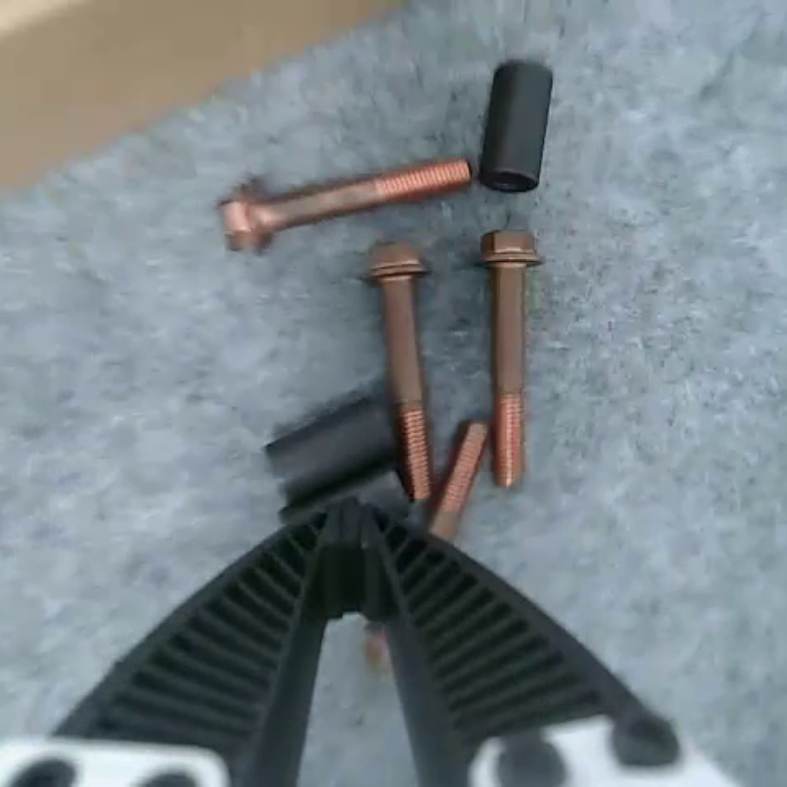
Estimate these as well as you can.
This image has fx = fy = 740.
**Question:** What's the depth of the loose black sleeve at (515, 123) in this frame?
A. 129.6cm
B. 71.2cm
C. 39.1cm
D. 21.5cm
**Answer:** D

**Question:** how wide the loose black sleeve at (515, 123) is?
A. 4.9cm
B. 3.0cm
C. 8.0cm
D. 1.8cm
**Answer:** D

